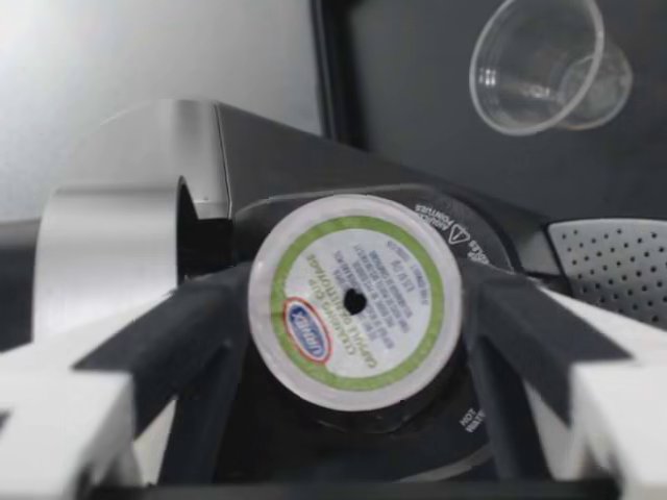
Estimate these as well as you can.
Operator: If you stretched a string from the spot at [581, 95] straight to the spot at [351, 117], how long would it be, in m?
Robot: 0.289
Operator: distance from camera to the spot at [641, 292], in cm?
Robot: 37.0
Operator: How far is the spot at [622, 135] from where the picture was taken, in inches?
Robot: 16.6
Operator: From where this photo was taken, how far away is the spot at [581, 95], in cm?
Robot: 37.1
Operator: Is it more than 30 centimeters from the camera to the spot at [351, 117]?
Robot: Yes.
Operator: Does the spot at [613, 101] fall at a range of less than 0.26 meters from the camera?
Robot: No.
